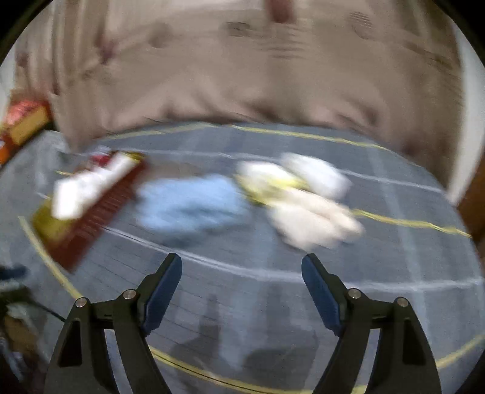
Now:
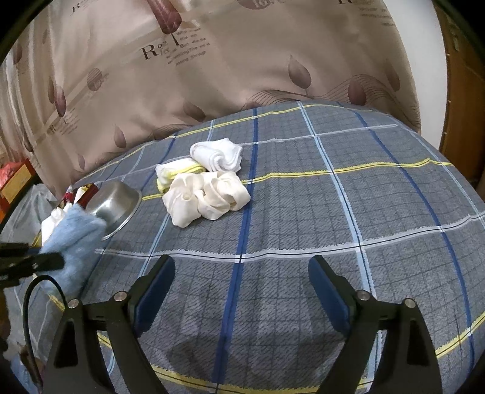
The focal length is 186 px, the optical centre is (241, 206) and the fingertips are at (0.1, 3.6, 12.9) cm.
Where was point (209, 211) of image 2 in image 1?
[326, 238]
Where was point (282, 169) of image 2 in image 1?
[364, 208]
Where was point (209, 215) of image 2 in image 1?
[325, 242]
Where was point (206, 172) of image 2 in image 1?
[314, 194]
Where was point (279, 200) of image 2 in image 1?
[370, 240]
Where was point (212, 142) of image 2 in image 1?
[312, 160]
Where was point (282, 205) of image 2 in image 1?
[372, 245]
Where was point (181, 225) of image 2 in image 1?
[299, 246]
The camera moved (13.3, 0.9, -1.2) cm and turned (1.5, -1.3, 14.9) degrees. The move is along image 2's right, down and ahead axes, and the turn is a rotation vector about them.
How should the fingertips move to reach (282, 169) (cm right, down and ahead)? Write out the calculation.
In image 1: (364, 208)
Lens distortion: too large to triangulate
Depth by eye ~ 23.4 cm
Right of the camera ~ 5.4 cm
Down from the camera ~ -4.7 cm
From the fingertips = (right, down, depth) - fingertips = (5.4, -4.7, 23.4) - (0.1, 3.6, 12.9) = (5.3, -8.3, 10.5) cm
Between the fingers? no
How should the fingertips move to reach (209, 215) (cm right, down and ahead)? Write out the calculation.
In image 1: (325, 242)
Lens distortion: small
With the camera's turn undone = (325, 242) rotated by (-1.5, 1.3, -14.9) degrees = (338, 224)
Parallax in x = 338 - 209 = 129 px
Pixels from centre = 338 - 241 = 97 px
Depth = (focal length * move right - pixels from centre * move ahead) / parallax = (186 * 13.3 - 97 * (-1.2)) / 129 = (2473.8 - (-116.4)) / 129 = 2590.2 / 129 = 20.1 cm
Right of the camera = (x - centre x) * depth / focal length = (209 - 241) * 20.1 / 186 = -3.5 cm
Down from the camera = (y - centre y) * depth / focal length = (215 - 206) * 20.1 / 186 = 1.0 cm
From the fingertips = (right, down, depth) - fingertips = (-3.5, 1.0, 20.1) - (0.1, 3.6, 12.9) = (-3.6, -2.6, 7.2) cm
Between the fingers? no
